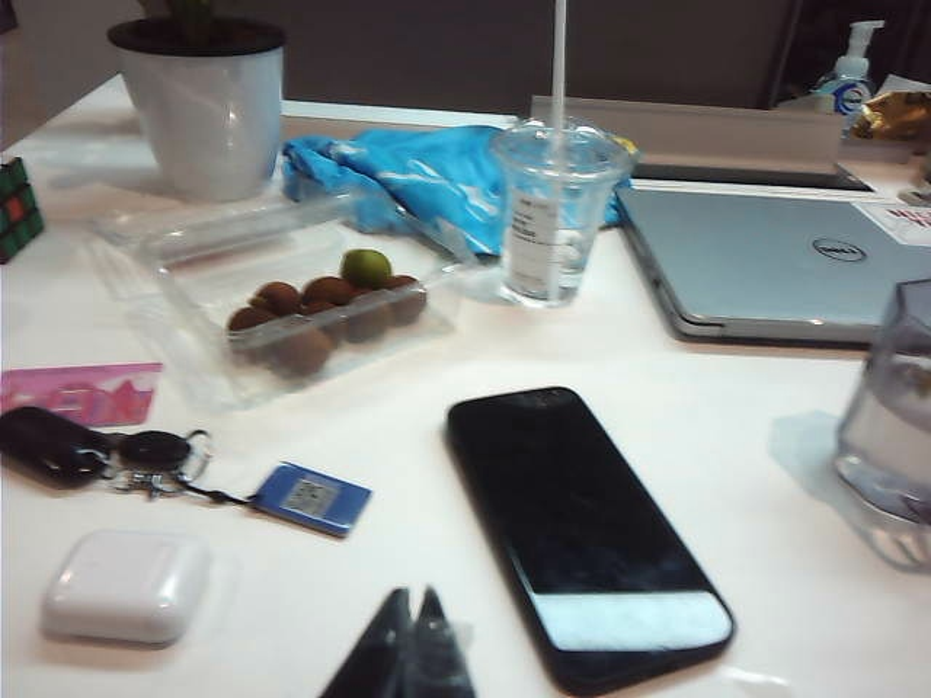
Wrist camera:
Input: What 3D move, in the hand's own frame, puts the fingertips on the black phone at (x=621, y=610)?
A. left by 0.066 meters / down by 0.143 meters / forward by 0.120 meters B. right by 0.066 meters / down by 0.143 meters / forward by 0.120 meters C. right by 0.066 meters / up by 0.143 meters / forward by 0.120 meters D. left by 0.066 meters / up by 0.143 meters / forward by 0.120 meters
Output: B
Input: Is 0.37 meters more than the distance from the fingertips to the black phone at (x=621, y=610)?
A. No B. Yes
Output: B
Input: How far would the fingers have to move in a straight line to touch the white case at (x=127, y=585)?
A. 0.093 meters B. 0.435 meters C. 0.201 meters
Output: C
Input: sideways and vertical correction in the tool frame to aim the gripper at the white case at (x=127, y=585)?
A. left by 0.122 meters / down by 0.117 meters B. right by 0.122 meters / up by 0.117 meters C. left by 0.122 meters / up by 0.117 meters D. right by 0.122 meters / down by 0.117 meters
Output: A
